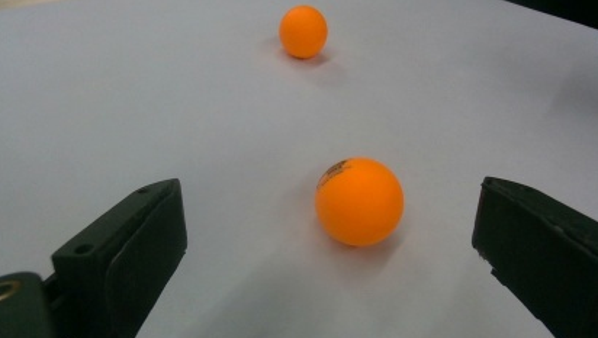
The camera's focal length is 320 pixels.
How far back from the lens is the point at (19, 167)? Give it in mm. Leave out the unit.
164
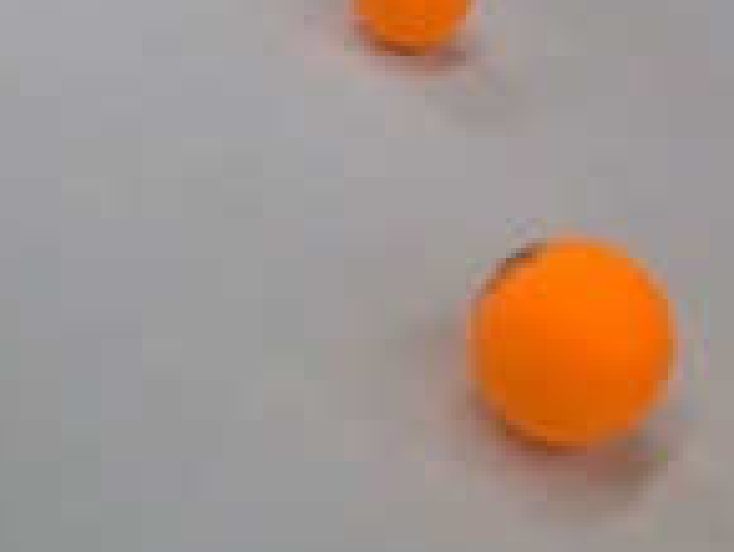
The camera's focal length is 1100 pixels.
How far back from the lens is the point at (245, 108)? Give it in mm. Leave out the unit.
312
